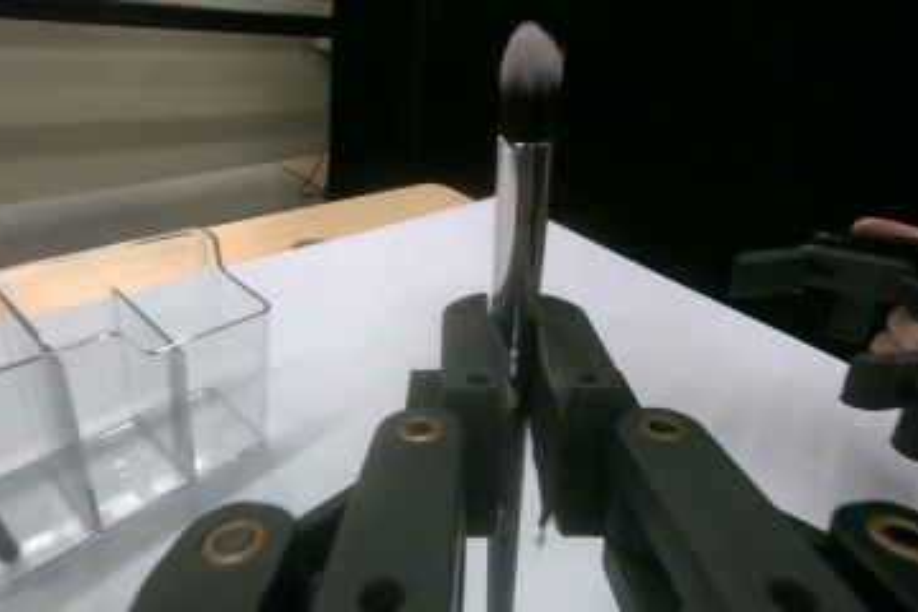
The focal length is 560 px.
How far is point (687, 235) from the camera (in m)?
1.040
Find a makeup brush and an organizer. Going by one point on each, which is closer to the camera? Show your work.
Makeup brush: pixel (529, 75), depth ≈ 7.4 cm
Organizer: pixel (90, 401), depth ≈ 19.8 cm
Compare the depths: 7.4 < 19.8
Closer: makeup brush
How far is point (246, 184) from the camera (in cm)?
204.0
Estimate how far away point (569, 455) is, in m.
0.076
